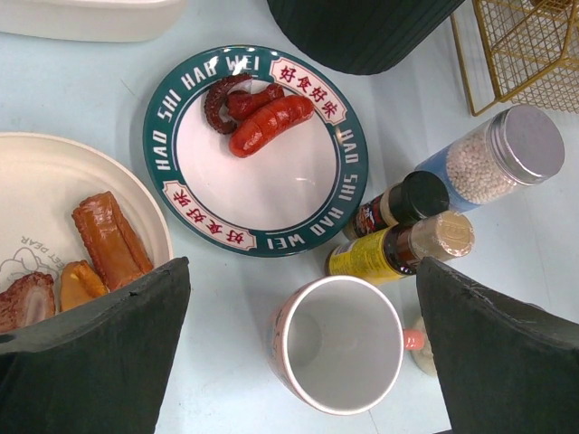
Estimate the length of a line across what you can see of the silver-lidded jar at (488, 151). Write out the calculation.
Physical span ≈ 5.3 cm
Edges: (474, 129), (513, 191)
Span in the image = √((513 - 474)² + (191 - 129)²) = 73 px
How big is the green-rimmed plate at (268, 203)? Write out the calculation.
Physical span ≈ 19.7 cm
Edges: (164, 79), (345, 220)
Span in the image = √((345 - 164)² + (220 - 79)²) = 229 px
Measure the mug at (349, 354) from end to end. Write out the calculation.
Physical span ≈ 8.4 cm
Edges: (290, 296), (387, 392)
Span in the image = √((387 - 290)² + (392 - 296)²) = 136 px
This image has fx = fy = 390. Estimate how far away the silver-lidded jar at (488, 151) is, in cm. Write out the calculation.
Depth = focal length · physical span / span in the image = 390 · 5.3 / 73 = 28.3 cm
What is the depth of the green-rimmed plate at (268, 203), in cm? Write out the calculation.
Depth = focal length · physical span / span in the image = 390 · 19.7 / 229 = 33.6 cm
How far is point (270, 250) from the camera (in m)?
0.320
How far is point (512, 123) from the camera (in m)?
0.270
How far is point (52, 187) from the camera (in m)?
0.289
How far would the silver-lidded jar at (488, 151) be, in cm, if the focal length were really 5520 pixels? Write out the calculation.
Depth = focal length · physical span / span in the image = 5520 · 5.3 / 73 = 400.8 cm
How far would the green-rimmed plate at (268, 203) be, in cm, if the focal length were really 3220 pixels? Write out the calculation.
Depth = focal length · physical span / span in the image = 3220 · 19.7 / 229 = 277.0 cm
